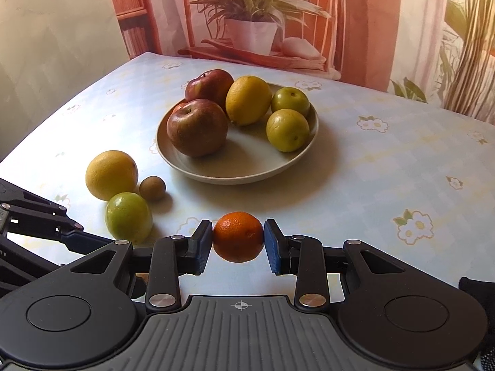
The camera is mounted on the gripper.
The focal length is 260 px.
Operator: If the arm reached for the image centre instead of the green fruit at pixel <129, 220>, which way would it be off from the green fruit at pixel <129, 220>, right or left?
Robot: Right
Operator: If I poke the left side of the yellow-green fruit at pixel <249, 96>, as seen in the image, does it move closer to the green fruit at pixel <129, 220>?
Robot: No
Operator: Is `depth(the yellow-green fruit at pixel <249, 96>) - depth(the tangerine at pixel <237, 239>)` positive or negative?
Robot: Positive
